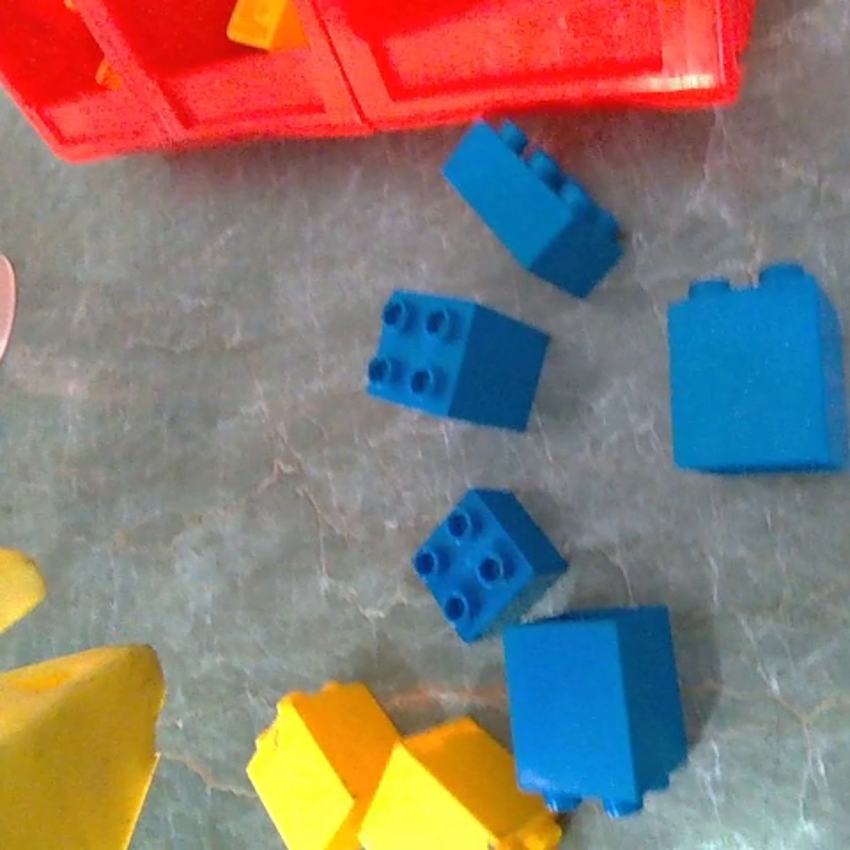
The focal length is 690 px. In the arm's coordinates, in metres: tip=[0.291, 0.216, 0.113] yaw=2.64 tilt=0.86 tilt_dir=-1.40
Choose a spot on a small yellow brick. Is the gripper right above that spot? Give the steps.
Small yellow brick: at (450, 795)
Spot straight below the gripper: (740, 617)
Gap right in the picture ~ -0.065 m
Gap up in the picture ~ -0.045 m
Picture right, in the arm's axes = (cos(yaw), sin(yaw)) = (cos(2.64), sin(2.64)) = (-0.877, 0.481)
Picture up, in the arm's axes = (-sin(yaw), cos(yaw)) = (-0.481, -0.877)
Move = gap right * picture right + gap up * picture up = -0.065 * (-0.877, 0.481) + (-0.045) * (-0.481, -0.877) = (0.079, 0.008) m
Target = tip + move = (0.291, 0.216) + (0.079, 0.008) = (0.370, 0.224) m
Length of the move = sqrt(0.079**2 + 0.008**2) = 0.079 m
Lined up (within 0.02 m)? 0.079 >= 0.02, so no
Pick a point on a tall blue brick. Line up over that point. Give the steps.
Tall blue brick: at (454, 358)
Spot straight below the gripper: (740, 617)
Gap right in the picture ~ -0.059 m
Gap up in the picture ~ 0.066 m
Picture right, in the arm's axes = (cos(yaw), sin(yaw)) = (cos(2.64), sin(2.64)) = (-0.877, 0.481)
Picture up, in the arm's axes = (-sin(yaw), cos(yaw)) = (-0.481, -0.877)
Move = gap right * picture right + gap up * picture up = -0.059 * (-0.877, 0.481) + 0.066 * (-0.481, -0.877) = (0.020, -0.086) m
Target = tip + move = (0.291, 0.216) + (0.020, -0.086) = (0.311, 0.130) m
Length of the move = sqrt(0.020**2 + (-0.086)**2) = 0.088 m
Lined up to begin with (within 0.02 m)? 0.088 >= 0.02, so no
